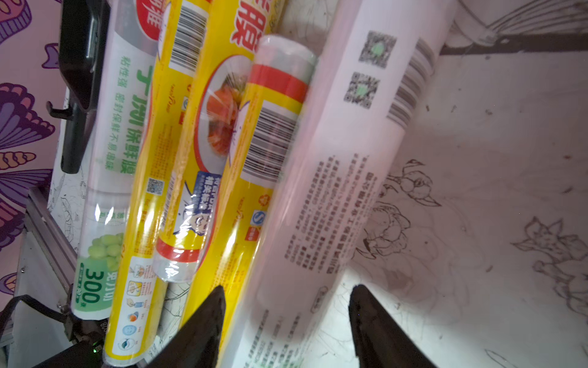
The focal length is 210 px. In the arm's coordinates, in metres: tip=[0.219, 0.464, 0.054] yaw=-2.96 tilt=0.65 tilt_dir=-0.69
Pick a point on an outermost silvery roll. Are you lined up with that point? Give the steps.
Outermost silvery roll: at (386, 37)
Going straight down, the gripper lands at: (289, 298)
Error right in the picture ≈ 0.040 m
Error up in the picture ≈ 0.097 m
Picture right, in the arm's axes = (cos(yaw), sin(yaw)) = (cos(-2.96), sin(-2.96)) = (-0.984, -0.181)
Picture up, in the arm's axes = (-sin(yaw), cos(yaw)) = (0.181, -0.984)
Move = error right · picture right + error up · picture up = 0.040 · (-0.984, -0.181) + 0.097 · (0.181, -0.984) = (-0.022, -0.103) m
Goal = tip + move = (0.219, 0.464) + (-0.022, -0.103) = (0.197, 0.361) m
Distance to move = √((-0.022)² + (-0.103)²) = 0.105 m
Lined up (within 0.02 m)? 0.105 ≥ 0.02, so no
